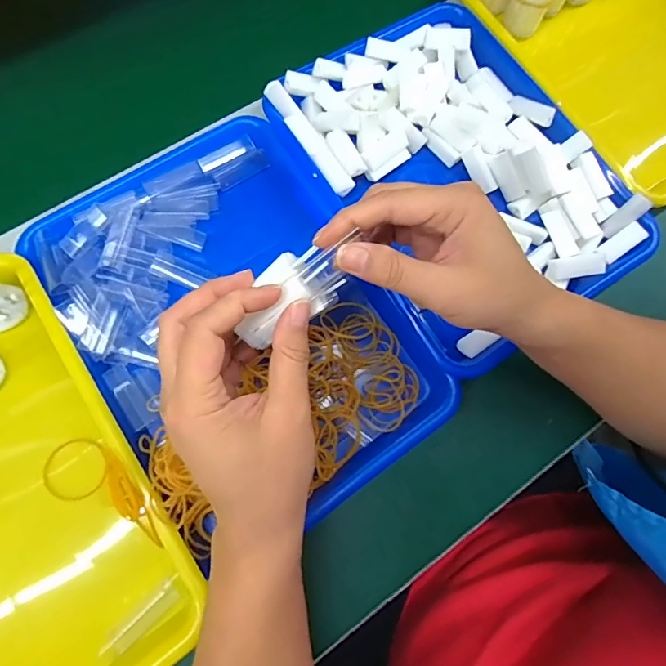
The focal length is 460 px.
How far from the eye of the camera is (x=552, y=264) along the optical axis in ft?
1.291

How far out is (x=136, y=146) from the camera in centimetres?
58.7

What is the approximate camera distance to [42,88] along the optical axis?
527mm

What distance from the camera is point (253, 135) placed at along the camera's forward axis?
41.0 cm

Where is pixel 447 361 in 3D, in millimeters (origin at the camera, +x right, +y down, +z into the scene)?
(94, 21, 377)

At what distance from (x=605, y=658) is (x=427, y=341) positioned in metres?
0.216

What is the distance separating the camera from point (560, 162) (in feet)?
1.311

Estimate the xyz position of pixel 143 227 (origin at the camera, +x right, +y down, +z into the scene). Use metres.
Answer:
(-0.168, -0.095, 0.399)

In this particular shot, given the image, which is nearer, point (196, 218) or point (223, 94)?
point (196, 218)

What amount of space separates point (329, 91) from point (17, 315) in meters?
0.338

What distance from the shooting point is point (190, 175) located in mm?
409

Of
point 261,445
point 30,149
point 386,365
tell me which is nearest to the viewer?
point 261,445

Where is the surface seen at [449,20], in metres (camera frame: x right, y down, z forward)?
(0.123, -0.332, 0.440)

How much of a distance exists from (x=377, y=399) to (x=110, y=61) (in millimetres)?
520

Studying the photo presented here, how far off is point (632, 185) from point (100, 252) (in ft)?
1.590

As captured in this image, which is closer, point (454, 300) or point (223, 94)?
point (454, 300)

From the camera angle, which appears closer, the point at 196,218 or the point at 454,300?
the point at 454,300

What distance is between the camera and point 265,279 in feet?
0.937

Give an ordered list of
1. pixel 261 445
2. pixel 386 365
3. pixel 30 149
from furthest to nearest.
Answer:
pixel 30 149 → pixel 386 365 → pixel 261 445

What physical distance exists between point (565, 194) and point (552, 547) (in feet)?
1.008

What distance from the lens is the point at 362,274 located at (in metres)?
0.270

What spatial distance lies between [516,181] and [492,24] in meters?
0.180

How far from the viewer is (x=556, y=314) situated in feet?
0.944
